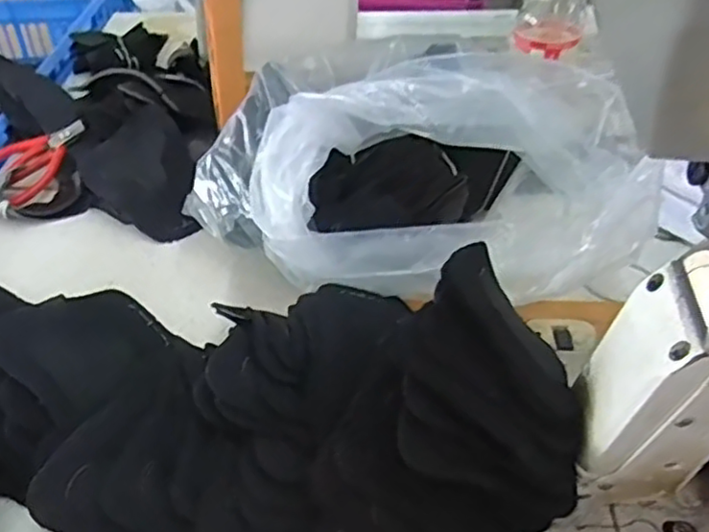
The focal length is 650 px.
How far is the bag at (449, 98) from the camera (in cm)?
51.2
